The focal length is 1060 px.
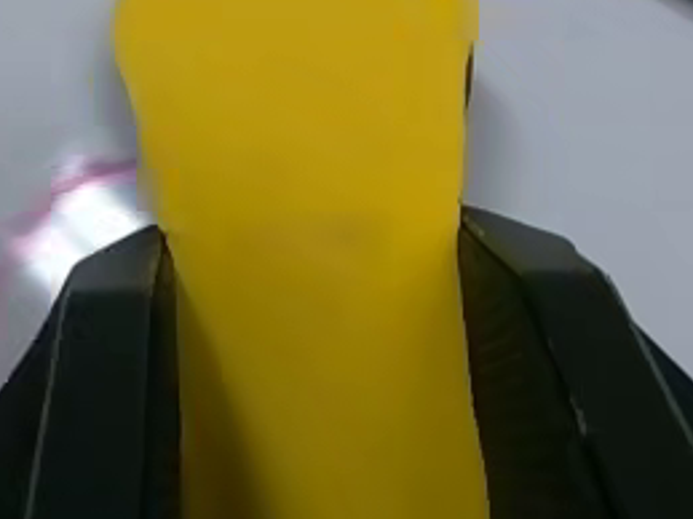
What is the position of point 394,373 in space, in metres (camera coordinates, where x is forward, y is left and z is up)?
(0.096, -0.004, -0.010)

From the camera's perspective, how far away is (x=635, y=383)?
0.074 meters

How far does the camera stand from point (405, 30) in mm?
104

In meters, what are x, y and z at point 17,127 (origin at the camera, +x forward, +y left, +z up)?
(0.119, 0.038, 0.015)

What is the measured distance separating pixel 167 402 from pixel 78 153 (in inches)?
1.90

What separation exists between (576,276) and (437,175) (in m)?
0.019

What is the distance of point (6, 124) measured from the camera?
119 millimetres

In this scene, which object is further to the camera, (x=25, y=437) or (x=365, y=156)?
(x=365, y=156)

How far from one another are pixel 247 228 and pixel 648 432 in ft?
0.134

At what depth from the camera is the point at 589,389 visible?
2.87 inches

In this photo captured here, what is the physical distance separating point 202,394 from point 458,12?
0.045m

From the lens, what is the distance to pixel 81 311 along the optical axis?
0.079m

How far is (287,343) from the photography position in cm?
9.6

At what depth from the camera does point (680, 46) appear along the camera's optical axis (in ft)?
0.396

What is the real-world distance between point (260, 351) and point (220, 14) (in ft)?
0.111

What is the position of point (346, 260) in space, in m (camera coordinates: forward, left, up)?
(0.097, 0.000, 0.000)

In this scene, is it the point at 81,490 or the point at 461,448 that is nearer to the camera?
the point at 81,490

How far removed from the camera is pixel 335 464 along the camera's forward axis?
0.095 meters

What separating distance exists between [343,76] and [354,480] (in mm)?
38

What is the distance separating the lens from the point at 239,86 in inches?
3.98

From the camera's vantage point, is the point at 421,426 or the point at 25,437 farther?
the point at 421,426
